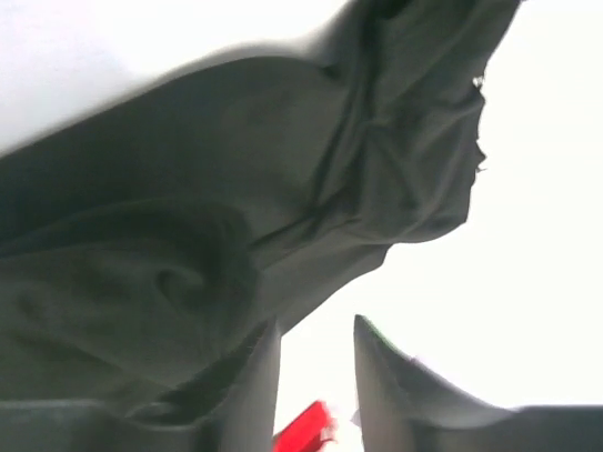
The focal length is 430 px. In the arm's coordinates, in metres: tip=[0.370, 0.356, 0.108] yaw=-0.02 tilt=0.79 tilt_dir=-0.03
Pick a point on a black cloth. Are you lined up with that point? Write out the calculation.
Black cloth: at (208, 208)
Going straight down, the gripper lands at: (178, 208)
Error right in the image ≈ 0.013 m
Error up in the image ≈ -0.008 m
Image right, in the arm's axes = (cos(yaw), sin(yaw)) = (cos(-0.02), sin(-0.02)) = (1.000, -0.020)
Image up, in the arm's axes = (-sin(yaw), cos(yaw)) = (0.020, 1.000)
Move = error right * image right + error up * image up = 0.013 * (1.000, -0.020) + (-0.008) * (0.020, 1.000) = (0.013, -0.008) m
New position = tip + move = (0.370, 0.356) + (0.013, -0.008) = (0.383, 0.348) m
Distance to move = sqrt(0.013^2 + (-0.008)^2) = 0.015 m
Lined up (within 0.02 m)? 0.015 < 0.02, so yes
